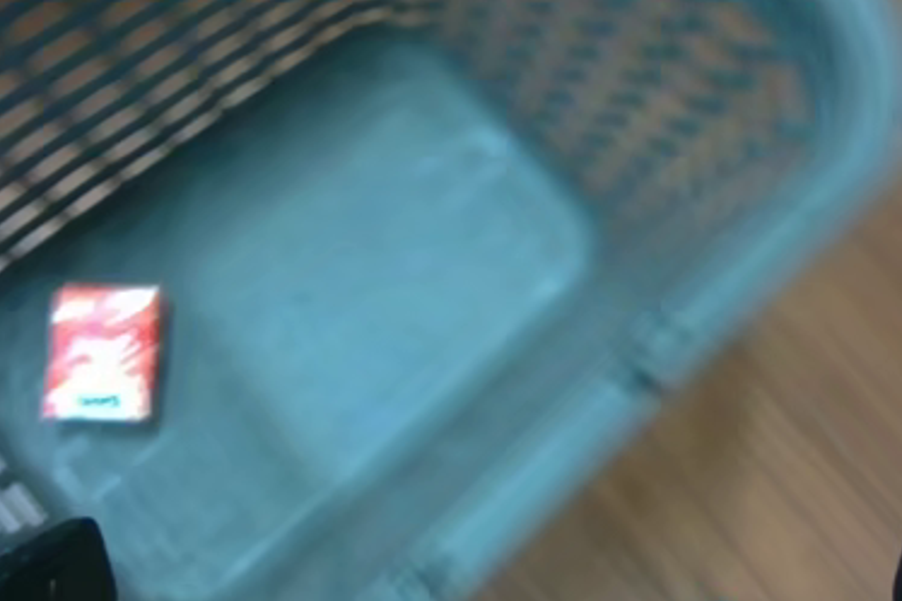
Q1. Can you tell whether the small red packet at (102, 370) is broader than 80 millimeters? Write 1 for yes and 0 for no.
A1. 0

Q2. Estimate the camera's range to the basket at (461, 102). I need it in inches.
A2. I'd estimate 20.8 inches.

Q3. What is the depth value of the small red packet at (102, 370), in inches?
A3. Maybe 16.8 inches.

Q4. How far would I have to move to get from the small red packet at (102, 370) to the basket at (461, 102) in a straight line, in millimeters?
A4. Just about 275 millimeters.

